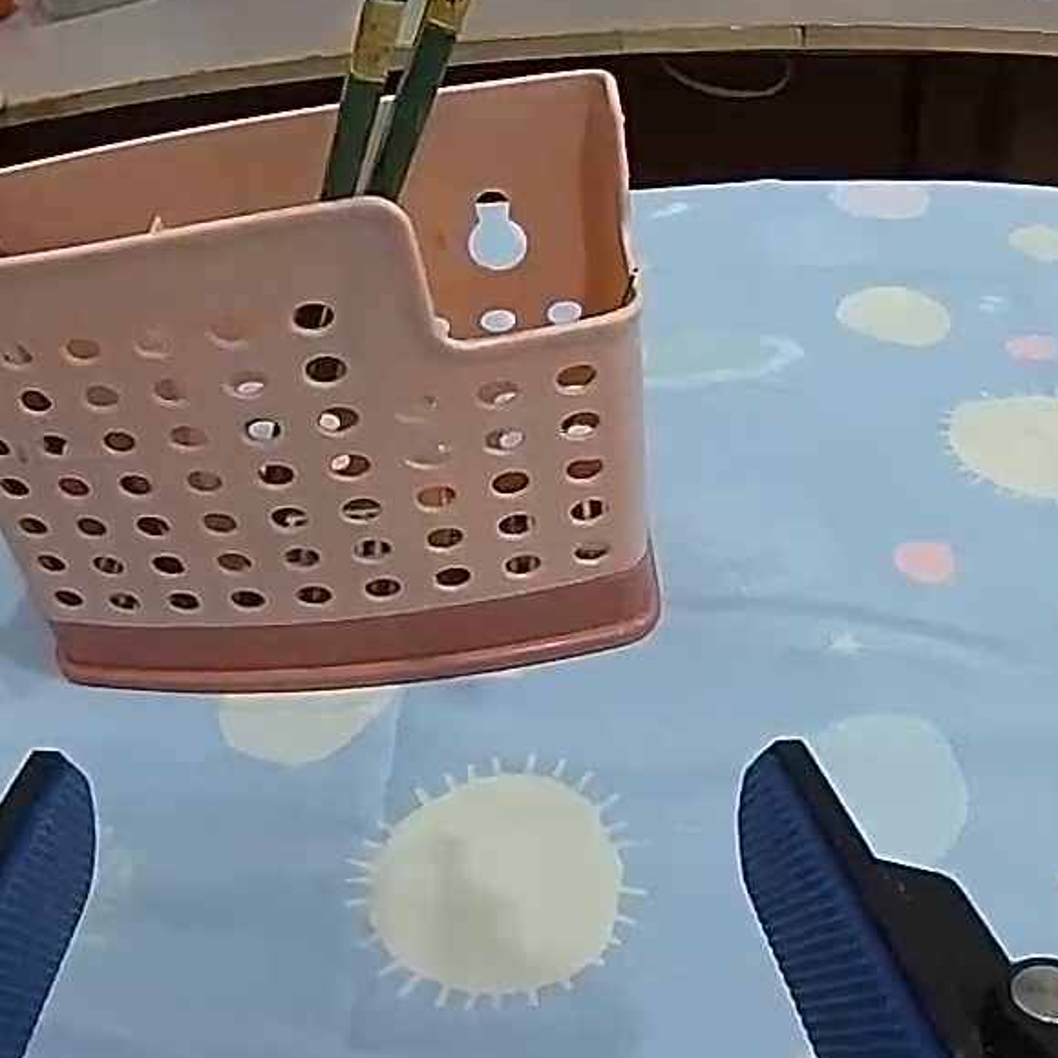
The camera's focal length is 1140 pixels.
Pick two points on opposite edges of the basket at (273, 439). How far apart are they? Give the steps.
Real size ≈ 15.9 cm
Edges: (236, 122), (323, 686)
Apparent size = √((323 - 236)² + (686 - 122)²) = 571 px
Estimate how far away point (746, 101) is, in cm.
76.9
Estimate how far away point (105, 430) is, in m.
0.274
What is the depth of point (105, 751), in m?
0.314
